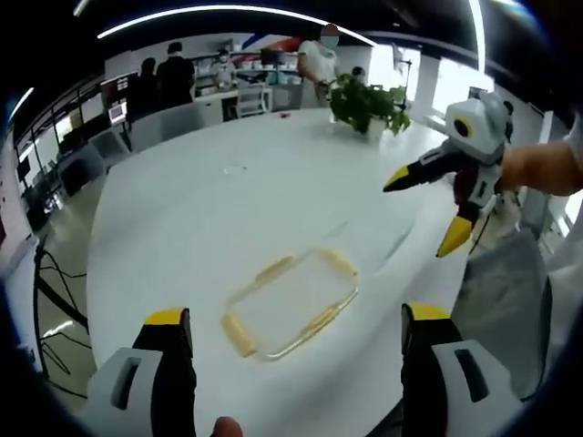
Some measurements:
Q1. camera to point (223, 223) distance pls
Give it in millimetres. Number only.
A1. 362

Q2. Please tell me the depth of the container near (290, 303) as seen from the camera. Give it in millimetres. Number only.
A2. 251

Q3. closest to cam between the desk near (228, 209) and point (275, 383)?
A3. point (275, 383)

Q4. I need to know which of point (250, 78) and point (389, 330) is farther from the camera.
A4. point (250, 78)

Q5. Is point (275, 357) less than 400 millimetres from the camera?
A5. Yes

Q6. Please report the distance between the lens and point (188, 292). Give it in millimetres. Number only.
A6. 248

Q7. Point (270, 369) — depth? Give it in millimetres. Number only.
A7. 181

